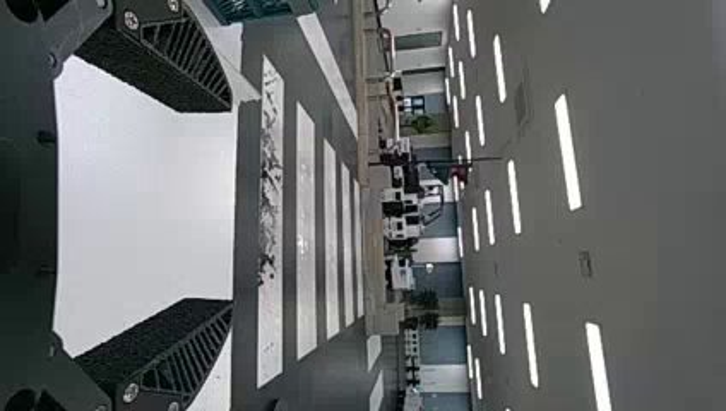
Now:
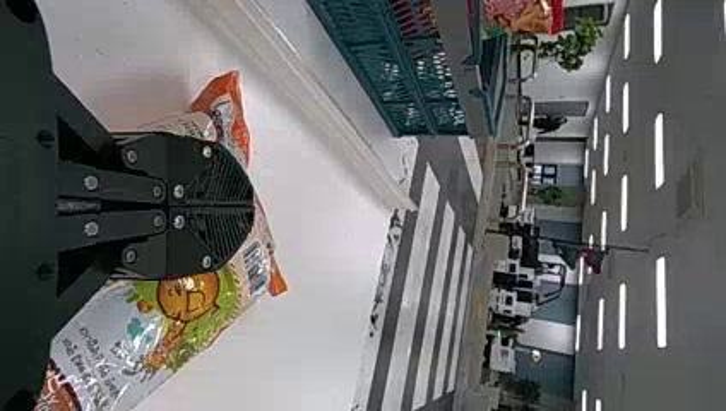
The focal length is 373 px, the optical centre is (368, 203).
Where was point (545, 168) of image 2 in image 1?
[414, 100]
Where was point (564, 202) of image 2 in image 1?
[434, 129]
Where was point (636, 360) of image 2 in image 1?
[504, 251]
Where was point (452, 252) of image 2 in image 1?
[339, 188]
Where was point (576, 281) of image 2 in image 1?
[453, 198]
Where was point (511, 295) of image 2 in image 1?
[400, 220]
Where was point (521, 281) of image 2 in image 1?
[407, 207]
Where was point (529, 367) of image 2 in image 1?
[426, 279]
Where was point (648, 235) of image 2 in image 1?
[499, 144]
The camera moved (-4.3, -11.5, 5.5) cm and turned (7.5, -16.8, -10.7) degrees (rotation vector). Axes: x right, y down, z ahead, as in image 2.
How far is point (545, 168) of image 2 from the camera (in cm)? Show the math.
In image 1: (414, 100)
Lens distortion: small
Without the rotation = (414, 100) rotated by (-7.5, 16.8, 10.7) degrees = (545, 166)
Shift in y = 166 - 168 = -2 px, too small to triangulate
Depth: about 1527.8 cm
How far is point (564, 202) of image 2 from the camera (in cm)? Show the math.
In image 1: (434, 129)
Lens distortion: small
Without the rotation = (434, 129) rotated by (-7.5, 16.8, 10.7) degrees = (564, 199)
Shift in y = 199 - 202 = -3 px, too small to triangulate
Depth: about 1460.1 cm
